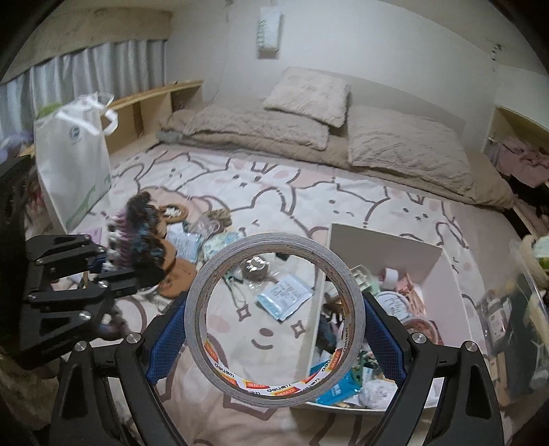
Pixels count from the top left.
[INFO] pixel of the plastic packet: (283, 297)
[INFO] true distance the spot at (202, 191) to the spot at (108, 203): 350mm
[INFO] white box position in the image: (377, 240)
[INFO] depth difference (the spot at (408, 130) farther than the spot at (235, 372)): 506mm
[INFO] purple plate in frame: N
